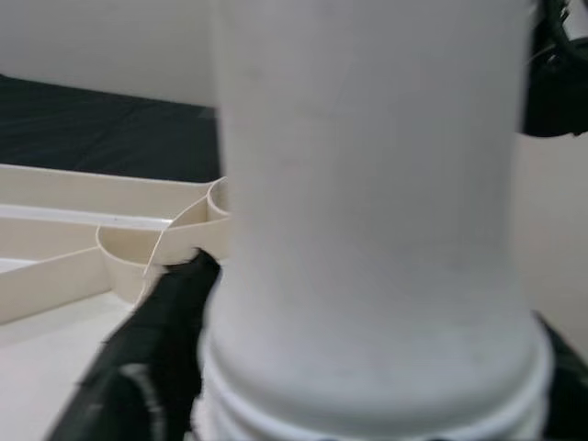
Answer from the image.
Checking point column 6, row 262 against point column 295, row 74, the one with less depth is point column 295, row 74.
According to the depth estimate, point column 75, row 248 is 245mm from the camera.
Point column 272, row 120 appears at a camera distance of 60mm.
